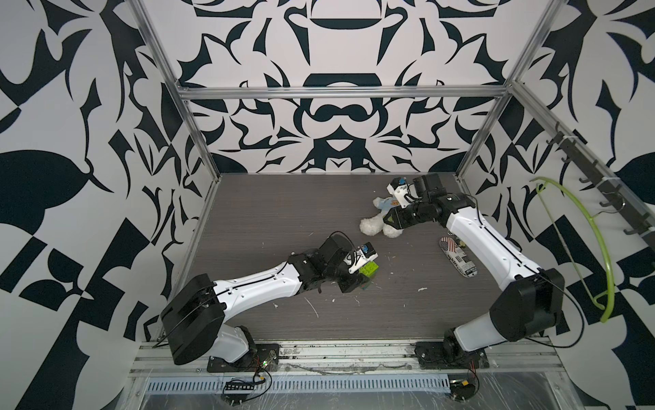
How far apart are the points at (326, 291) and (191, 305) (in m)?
0.492
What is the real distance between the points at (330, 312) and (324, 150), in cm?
67.9
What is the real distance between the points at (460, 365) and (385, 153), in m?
0.831
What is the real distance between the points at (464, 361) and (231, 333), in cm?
60.8
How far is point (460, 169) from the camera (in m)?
1.245
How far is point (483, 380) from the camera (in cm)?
72.4
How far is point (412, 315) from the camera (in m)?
0.837
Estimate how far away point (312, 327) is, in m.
0.815
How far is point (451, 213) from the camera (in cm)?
56.9
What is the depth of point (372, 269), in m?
0.802
